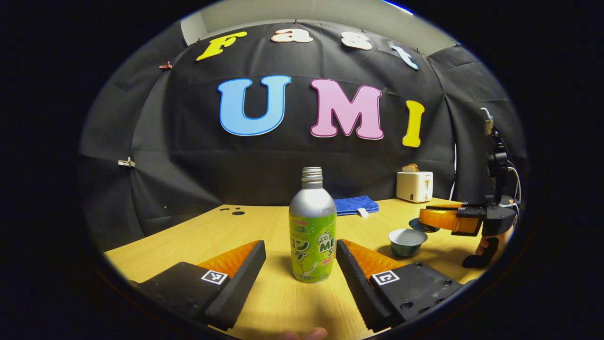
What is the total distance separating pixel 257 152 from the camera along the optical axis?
1.954ft

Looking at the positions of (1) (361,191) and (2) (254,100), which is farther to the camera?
(1) (361,191)

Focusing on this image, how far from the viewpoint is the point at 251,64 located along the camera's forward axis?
1.639 ft

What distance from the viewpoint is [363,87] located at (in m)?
0.55

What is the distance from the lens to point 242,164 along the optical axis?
0.60 metres

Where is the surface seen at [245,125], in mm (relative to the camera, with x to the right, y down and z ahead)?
(-220, -214, 550)

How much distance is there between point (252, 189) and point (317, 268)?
1.737ft

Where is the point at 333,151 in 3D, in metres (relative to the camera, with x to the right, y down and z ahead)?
(0.140, -0.104, 0.625)

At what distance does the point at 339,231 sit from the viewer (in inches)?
15.38

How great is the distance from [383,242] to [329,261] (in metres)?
0.20

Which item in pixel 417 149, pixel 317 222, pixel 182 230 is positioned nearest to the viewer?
pixel 317 222

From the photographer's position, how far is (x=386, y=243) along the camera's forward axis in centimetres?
28.4

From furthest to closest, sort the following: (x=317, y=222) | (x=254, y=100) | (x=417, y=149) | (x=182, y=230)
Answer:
(x=417, y=149)
(x=254, y=100)
(x=182, y=230)
(x=317, y=222)

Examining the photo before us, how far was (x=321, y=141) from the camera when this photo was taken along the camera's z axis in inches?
23.86

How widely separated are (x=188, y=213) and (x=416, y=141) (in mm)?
1295

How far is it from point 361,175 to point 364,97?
419 mm

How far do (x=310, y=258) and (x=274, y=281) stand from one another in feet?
0.30

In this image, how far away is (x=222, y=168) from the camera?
59.6 centimetres

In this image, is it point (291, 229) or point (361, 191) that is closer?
point (291, 229)

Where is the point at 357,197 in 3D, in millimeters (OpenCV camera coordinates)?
(282, 138, 696)

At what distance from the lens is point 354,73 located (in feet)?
1.77

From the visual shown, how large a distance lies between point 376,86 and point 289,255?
2.753ft
